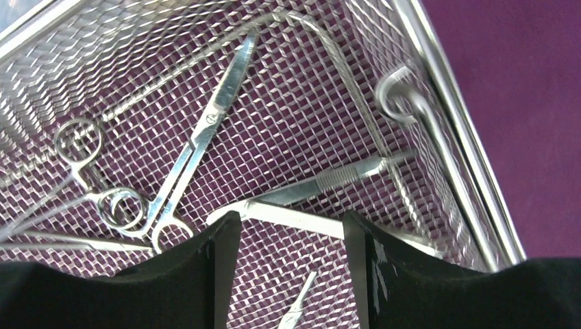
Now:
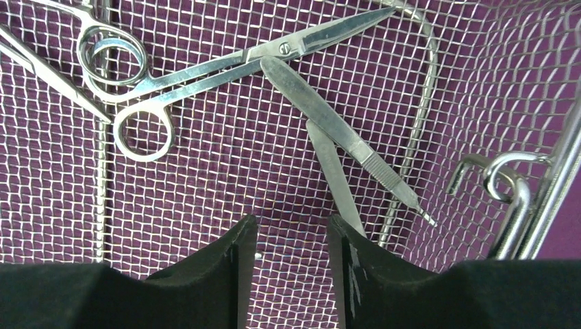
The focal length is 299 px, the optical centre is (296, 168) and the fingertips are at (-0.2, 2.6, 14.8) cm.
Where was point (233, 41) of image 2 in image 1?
[179, 140]
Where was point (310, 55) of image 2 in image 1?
[231, 107]
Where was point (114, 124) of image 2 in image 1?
[154, 248]
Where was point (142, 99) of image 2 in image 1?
[157, 220]
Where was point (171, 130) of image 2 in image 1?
[188, 226]
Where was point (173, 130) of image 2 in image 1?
[190, 225]
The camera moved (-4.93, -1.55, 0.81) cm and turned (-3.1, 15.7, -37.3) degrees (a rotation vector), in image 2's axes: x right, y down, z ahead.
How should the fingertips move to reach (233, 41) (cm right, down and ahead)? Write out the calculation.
Match in image 1: (179, 140)
Lens distortion: small
Without the rotation = (179, 140) rotated by (3.1, -15.7, 37.3) degrees = (131, 15)
Shift in x = 131 - 233 = -102 px
Pixels from centre = 131 - 296 = -165 px
Depth = (focal length * move right - pixels from centre * move ahead) / shift = (299 * (-4.93) - (-165) * 0.81) / (-102) = (-1474.07 - (-133.65)) / (-102) = -1340.42 / (-102) = 13.1 cm
Right of the camera = (x - centre x) * depth / focal length = (233 - 296) * 13.1 / 299 = -2.8 cm
Down from the camera = (y - centre y) * depth / focal length = (41 - 168) * 13.1 / 299 = -5.6 cm
Offset = (right, down, depth) - fingertips = (-2.8, -5.6, 13.1) - (-0.2, 2.6, 14.8) = (-2.6, -8.2, -1.7) cm
If I closed now, would that point be between the fingertips? no
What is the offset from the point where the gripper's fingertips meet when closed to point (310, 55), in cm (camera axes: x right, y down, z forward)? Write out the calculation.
Match in image 1: (231, 107)
Lens distortion: small
Without the rotation = (231, 107) rotated by (3.1, -15.7, 37.3) degrees = (205, 28)
Shift in x = 205 - 310 = -105 px
Pixels from centre = 205 - 296 = -91 px
Depth = (focal length * move right - pixels from centre * move ahead) / shift = (299 * (-4.93) - (-91) * 0.81) / (-105) = (-1474.07 - (-73.71)) / (-105) = -1400.36 / (-105) = 13.3 cm
Right of the camera = (x - centre x) * depth / focal length = (310 - 296) * 13.3 / 299 = 0.6 cm
Down from the camera = (y - centre y) * depth / focal length = (55 - 168) * 13.3 / 299 = -5.0 cm
Offset = (right, down, depth) - fingertips = (0.6, -5.0, 13.3) - (-0.2, 2.6, 14.8) = (0.8, -7.6, -1.5) cm
If I closed now, would that point be between the fingertips? no
